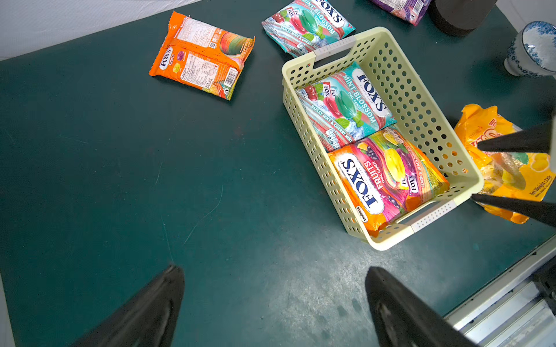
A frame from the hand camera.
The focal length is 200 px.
To bring the tool in line with the orange packet at column 203, row 53, nudge it left.
According to the wrist camera, the orange packet at column 203, row 53 sits relative to the claw's center line at 10.3 cm up.
The approach-axis offset between the TCP and the orange packet at column 203, row 53 is 36.2 cm.
